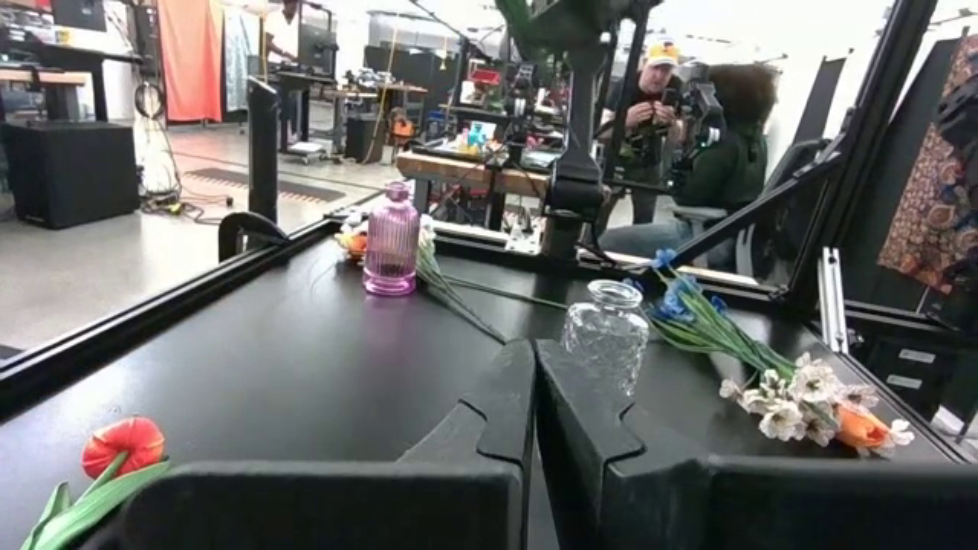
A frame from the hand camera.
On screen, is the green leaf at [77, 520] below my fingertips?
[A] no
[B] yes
[B]
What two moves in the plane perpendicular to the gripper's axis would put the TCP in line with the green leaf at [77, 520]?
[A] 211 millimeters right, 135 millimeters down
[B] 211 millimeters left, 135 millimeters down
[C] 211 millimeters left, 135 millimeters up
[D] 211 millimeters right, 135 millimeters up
[B]
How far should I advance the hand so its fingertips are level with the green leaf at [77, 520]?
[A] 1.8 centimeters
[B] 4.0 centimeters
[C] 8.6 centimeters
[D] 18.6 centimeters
[C]
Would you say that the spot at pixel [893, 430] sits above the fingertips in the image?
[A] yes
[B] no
[B]
